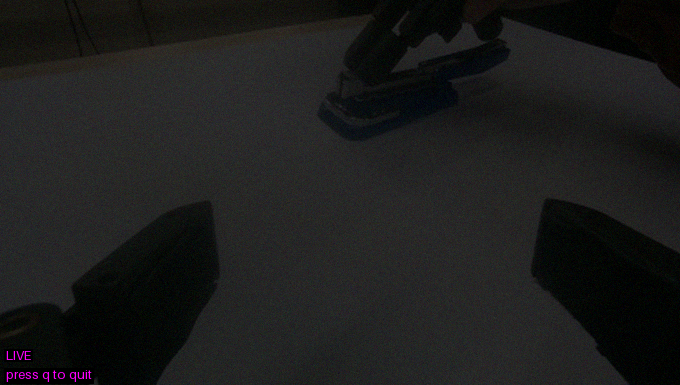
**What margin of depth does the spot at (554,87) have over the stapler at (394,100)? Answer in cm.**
8.7

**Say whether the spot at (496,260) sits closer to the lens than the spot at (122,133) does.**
Yes.

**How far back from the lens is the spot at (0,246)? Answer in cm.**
18.2

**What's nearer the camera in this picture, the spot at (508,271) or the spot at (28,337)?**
spot at (28,337)

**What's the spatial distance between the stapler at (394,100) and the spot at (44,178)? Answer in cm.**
25.6

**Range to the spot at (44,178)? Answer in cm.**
22.1

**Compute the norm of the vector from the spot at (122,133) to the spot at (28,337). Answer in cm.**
24.8

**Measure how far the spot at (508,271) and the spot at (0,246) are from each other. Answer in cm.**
27.3

